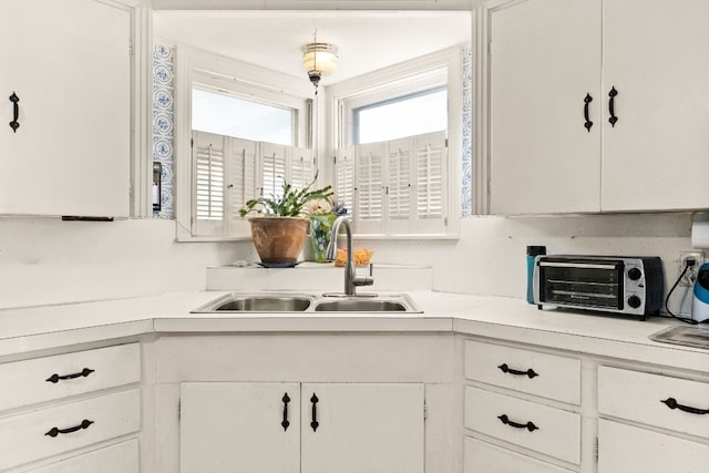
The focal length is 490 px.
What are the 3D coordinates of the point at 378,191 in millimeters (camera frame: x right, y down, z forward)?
(133, -254, 2734)

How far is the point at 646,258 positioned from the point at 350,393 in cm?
111

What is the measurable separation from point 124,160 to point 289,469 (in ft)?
4.30

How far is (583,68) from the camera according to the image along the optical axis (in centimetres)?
169

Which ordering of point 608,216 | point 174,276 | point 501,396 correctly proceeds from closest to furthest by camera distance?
point 501,396 < point 608,216 < point 174,276

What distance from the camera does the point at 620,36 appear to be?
5.26 ft

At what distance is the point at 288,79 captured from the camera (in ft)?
9.29

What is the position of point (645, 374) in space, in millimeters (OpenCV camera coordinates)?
(794, 378, 1337)

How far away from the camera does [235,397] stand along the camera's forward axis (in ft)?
5.61

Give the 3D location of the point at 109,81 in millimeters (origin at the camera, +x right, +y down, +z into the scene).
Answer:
(-928, -587, 1853)

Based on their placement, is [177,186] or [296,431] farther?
[177,186]

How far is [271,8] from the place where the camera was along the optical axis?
207cm

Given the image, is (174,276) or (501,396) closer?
(501,396)

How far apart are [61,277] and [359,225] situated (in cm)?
148

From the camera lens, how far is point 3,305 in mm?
1871

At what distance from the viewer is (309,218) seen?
266 cm

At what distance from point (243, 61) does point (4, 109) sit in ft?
4.23

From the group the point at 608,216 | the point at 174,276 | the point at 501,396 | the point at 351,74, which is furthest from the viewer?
the point at 351,74

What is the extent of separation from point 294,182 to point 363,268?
719mm

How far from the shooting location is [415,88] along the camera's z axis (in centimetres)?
267

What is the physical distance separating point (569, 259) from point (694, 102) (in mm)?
632

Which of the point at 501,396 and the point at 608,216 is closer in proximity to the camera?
the point at 501,396

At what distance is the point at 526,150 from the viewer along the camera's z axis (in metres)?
1.85
